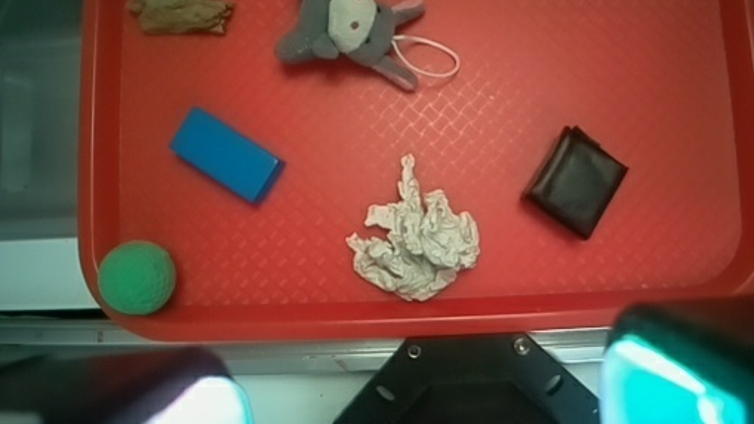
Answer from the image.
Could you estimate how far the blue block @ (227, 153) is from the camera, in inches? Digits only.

11.0

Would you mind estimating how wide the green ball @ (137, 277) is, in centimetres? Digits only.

4.0

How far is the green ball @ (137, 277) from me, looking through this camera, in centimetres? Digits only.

25.3

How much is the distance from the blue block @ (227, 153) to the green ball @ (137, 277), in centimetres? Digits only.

8.3

